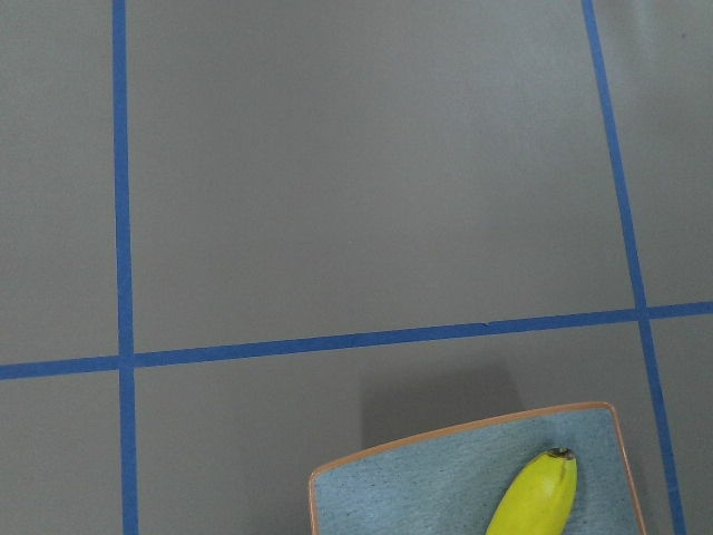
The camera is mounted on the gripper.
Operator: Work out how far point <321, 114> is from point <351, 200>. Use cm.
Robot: 7.5
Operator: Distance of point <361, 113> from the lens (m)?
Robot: 0.423
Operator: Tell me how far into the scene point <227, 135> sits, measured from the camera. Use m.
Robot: 0.407
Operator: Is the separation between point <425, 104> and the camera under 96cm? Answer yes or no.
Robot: Yes.
